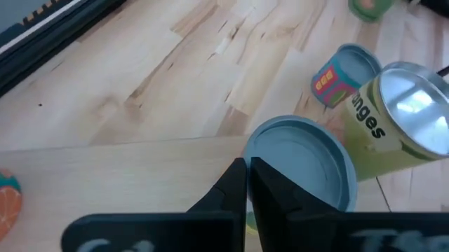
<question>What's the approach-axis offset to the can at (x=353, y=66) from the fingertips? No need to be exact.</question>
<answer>19 centimeters</answer>
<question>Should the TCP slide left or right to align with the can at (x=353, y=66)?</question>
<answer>Right</answer>
